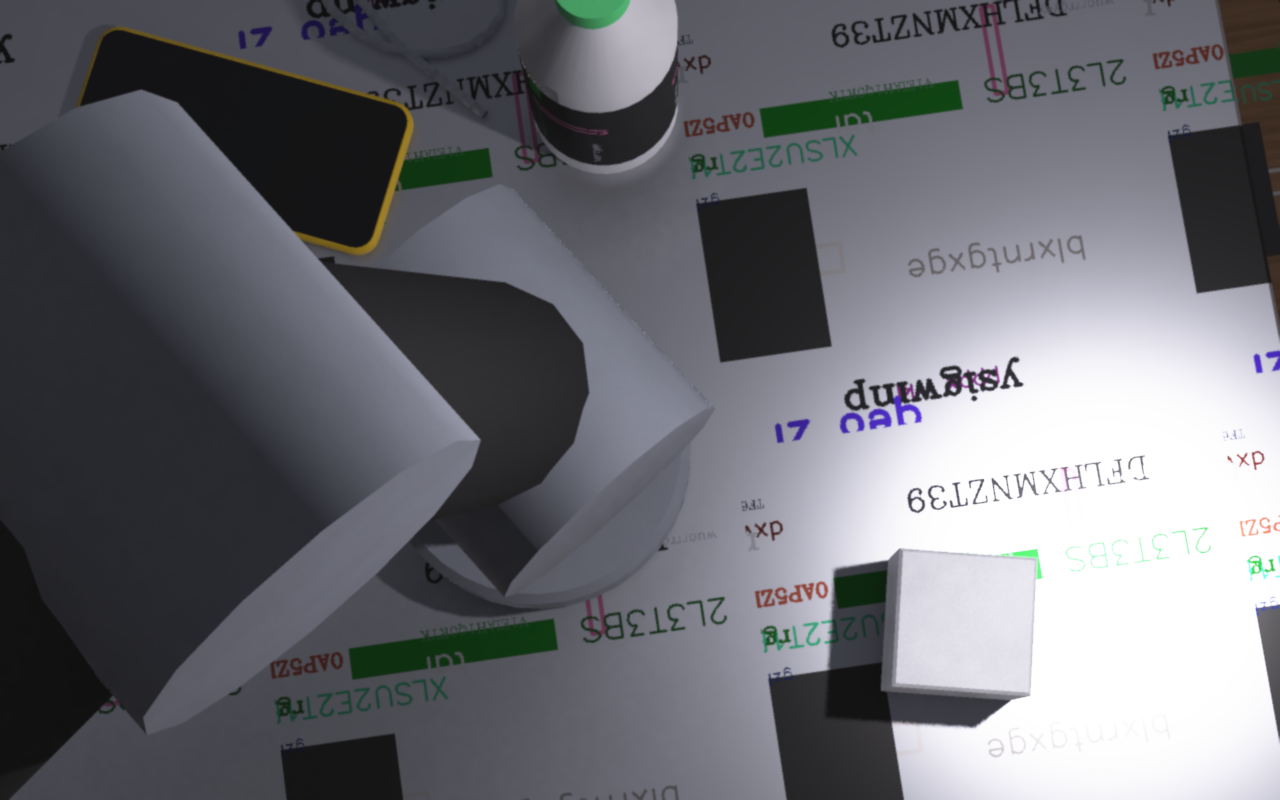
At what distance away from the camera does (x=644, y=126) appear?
100.5 centimetres

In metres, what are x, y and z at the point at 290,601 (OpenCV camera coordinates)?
(-0.079, 0.045, 0.540)

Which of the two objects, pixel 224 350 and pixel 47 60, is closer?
pixel 224 350

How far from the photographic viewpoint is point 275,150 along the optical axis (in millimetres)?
1057

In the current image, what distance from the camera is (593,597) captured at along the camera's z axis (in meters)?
1.025

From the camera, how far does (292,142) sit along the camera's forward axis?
1058 millimetres

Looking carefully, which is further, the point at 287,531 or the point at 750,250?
the point at 750,250

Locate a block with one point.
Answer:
(959, 624)

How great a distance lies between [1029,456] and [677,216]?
0.611 feet

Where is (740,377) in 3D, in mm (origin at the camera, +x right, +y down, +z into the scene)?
(44, -10, 1047)

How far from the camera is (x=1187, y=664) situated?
102.4 cm

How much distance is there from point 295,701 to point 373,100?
0.266 meters

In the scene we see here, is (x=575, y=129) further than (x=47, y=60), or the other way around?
(x=47, y=60)

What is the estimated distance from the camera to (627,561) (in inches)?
39.39

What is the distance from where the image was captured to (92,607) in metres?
0.515

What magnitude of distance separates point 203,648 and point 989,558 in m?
0.524

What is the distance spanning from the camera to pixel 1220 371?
3.424 ft

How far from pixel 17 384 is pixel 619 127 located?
0.508m
